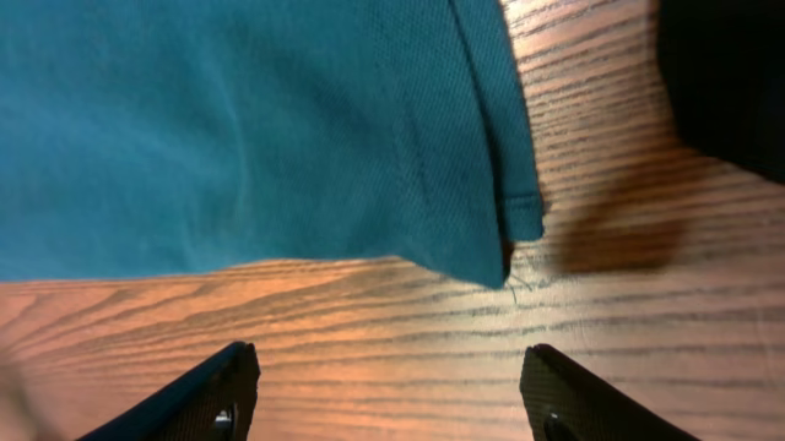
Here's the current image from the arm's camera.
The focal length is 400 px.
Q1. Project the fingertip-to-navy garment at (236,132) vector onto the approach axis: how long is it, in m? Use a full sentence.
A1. The approach depth from the fingertips to the navy garment at (236,132) is about 0.057 metres.

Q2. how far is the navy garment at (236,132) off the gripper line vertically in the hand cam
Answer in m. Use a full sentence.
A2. To bring the jaws onto the navy garment at (236,132) vertically in the wrist view, the gripper should travel 0.043 metres up.

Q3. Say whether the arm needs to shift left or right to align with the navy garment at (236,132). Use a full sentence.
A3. The navy garment at (236,132) is positioned to the gripper's left.

